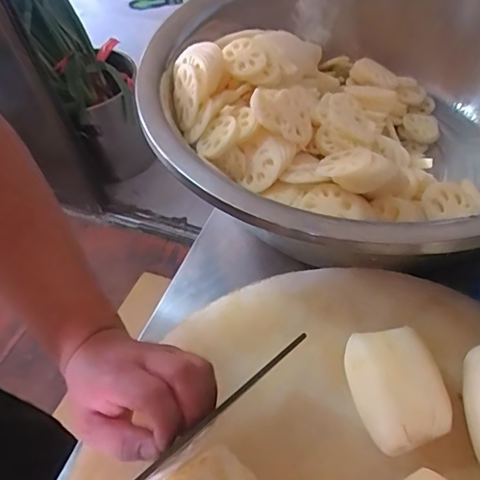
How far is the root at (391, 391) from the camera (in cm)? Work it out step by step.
Edge pixels: (371, 331), (416, 448)
True size ~ 10.5 cm
Size in pixels = sqrt((416 - 371)**2 + (448 - 331)**2) = 125 px
Focal length ~ 470 px
Depth = focal length * true size / size in pixels = 470 * 10.5 / 125 = 39.5 cm
